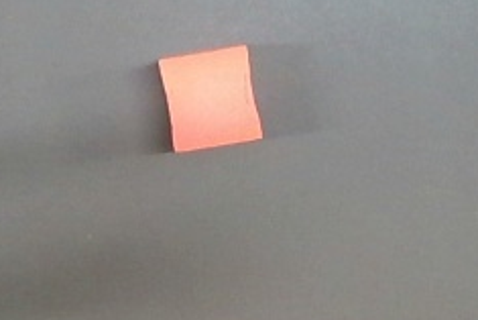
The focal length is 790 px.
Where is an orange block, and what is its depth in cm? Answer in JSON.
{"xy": [206, 84], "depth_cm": 54.1}
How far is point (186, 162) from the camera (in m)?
0.581
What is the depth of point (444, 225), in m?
0.589
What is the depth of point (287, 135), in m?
0.578
